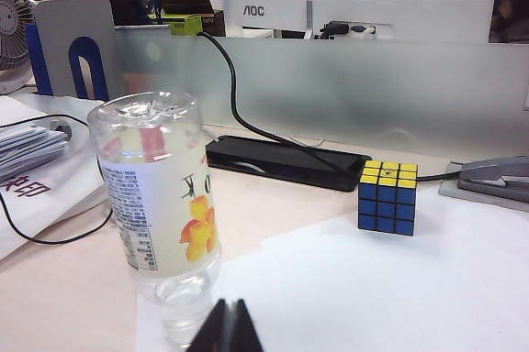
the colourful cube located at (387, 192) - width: 2.2in
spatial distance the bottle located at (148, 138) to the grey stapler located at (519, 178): 17.2in
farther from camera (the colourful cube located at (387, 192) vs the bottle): The colourful cube
